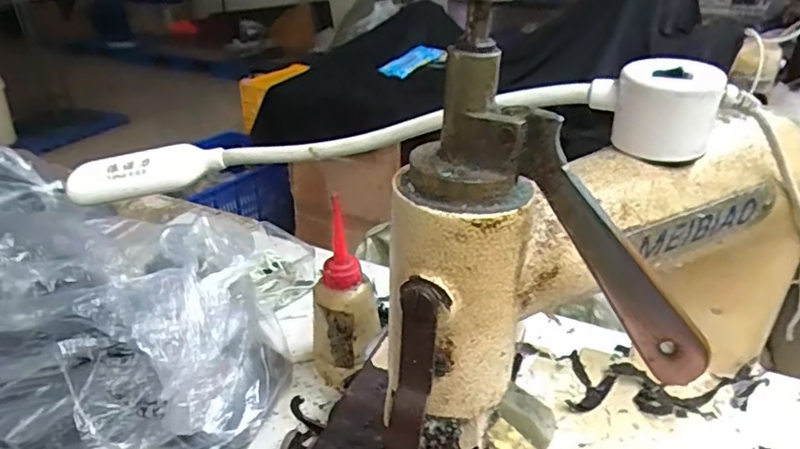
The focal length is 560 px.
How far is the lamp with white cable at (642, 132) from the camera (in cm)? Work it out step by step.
Edge pixels: (81, 165), (714, 120)
True size ≈ 30.9 cm
Size in the image = √((714 − 81)² + (165 − 120)²) = 635 px
Depth = focal length × true size ÷ size in the image = 560 × 30.9 ÷ 635 = 27.3 cm
